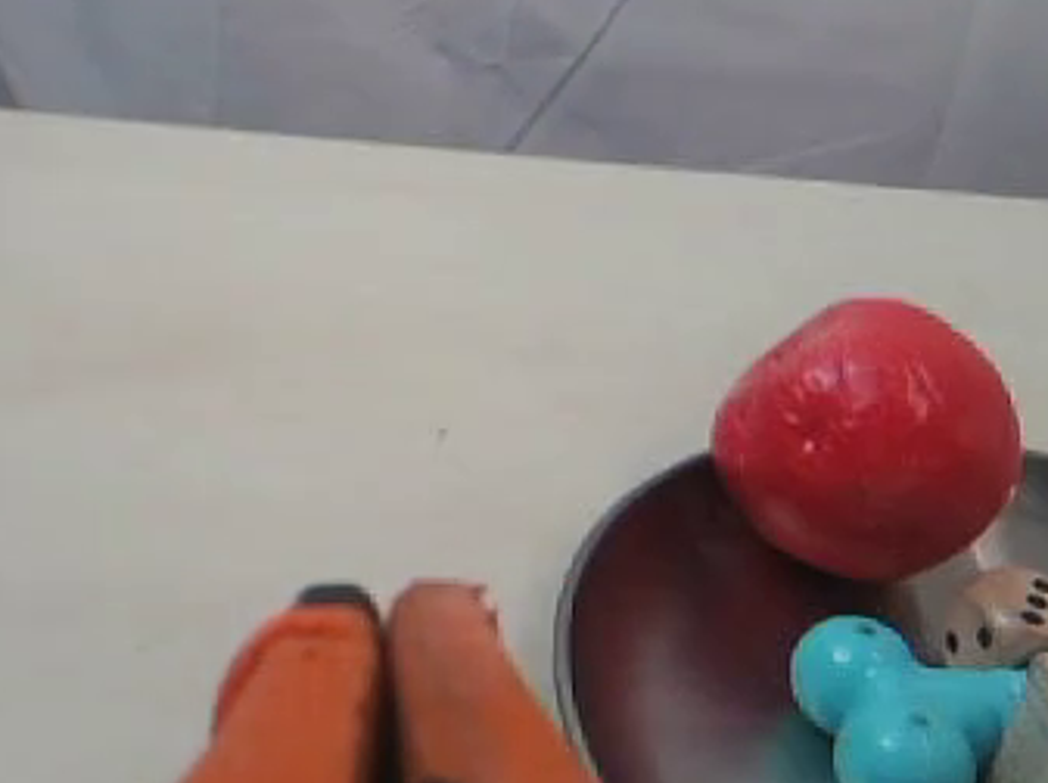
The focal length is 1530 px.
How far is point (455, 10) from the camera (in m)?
0.819
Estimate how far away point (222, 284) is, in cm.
57.2
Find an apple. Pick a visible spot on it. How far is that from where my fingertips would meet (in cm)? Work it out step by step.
Where the fingertips would meet: at (395, 693), depth ≈ 12.0 cm
Apple: at (866, 445), depth ≈ 41.2 cm
Ahead = object depth - fingertip depth = 41.2 - 12.0 = 29.2 cm
Right of the fingertips ≈ 13.0 cm
Down from the fingertips ≈ 1.1 cm
Total distance = √(ahead² + right² + down²) = √(29.2² + 13.0² + 1.1²) = 32.0 cm
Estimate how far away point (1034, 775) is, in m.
0.356
